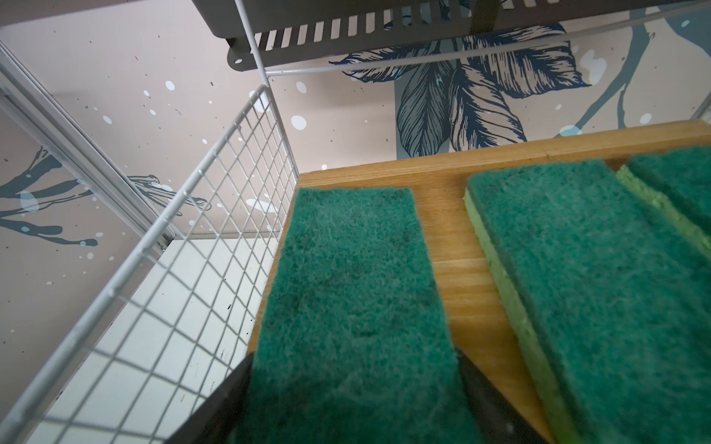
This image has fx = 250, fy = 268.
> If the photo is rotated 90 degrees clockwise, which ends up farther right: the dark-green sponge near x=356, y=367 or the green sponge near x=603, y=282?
the green sponge
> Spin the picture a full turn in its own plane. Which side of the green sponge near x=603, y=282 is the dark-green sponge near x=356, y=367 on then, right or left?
left
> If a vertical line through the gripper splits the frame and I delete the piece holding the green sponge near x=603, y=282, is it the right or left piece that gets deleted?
right
